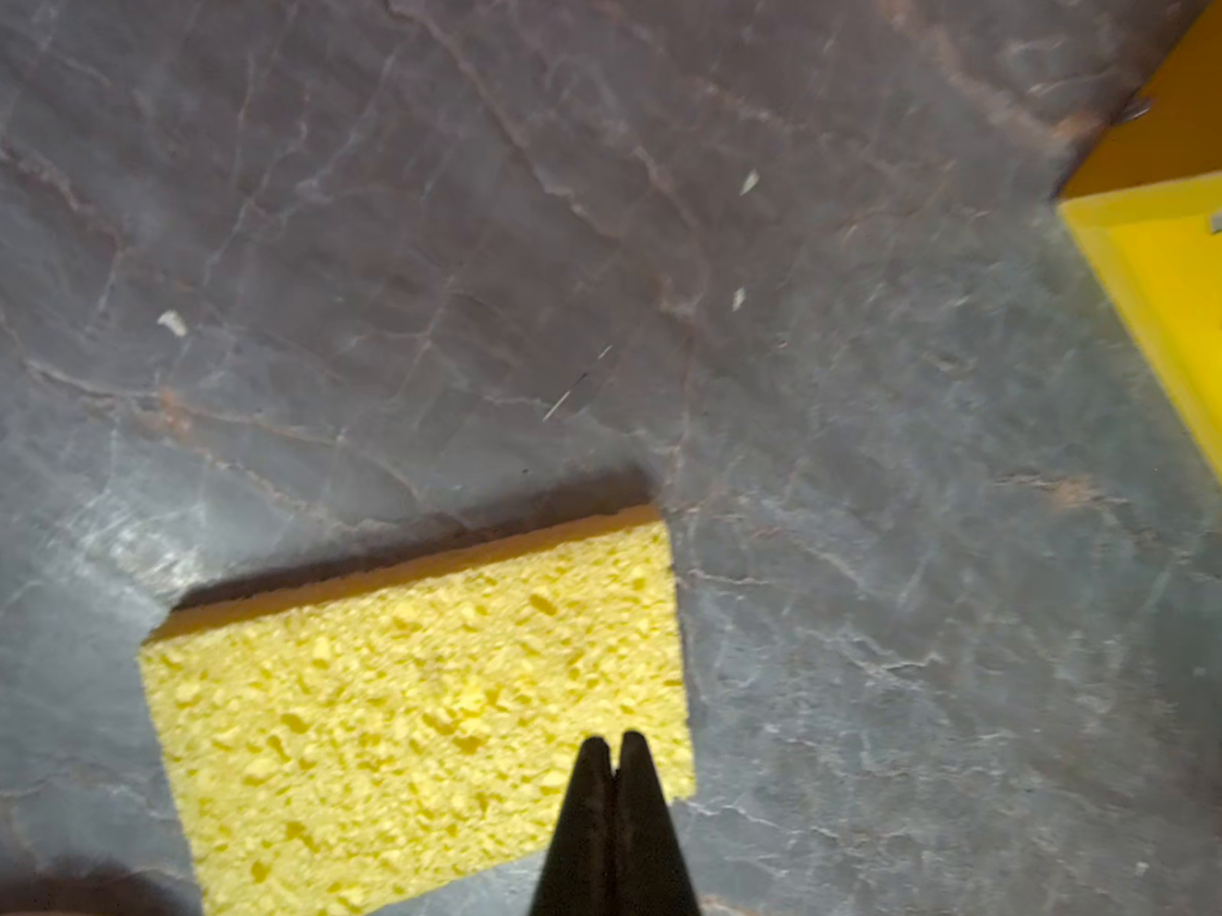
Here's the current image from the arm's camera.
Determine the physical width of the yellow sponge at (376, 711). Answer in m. I'd say 0.076m.
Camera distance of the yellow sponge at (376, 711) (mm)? The camera is 145mm from the yellow sponge at (376, 711).
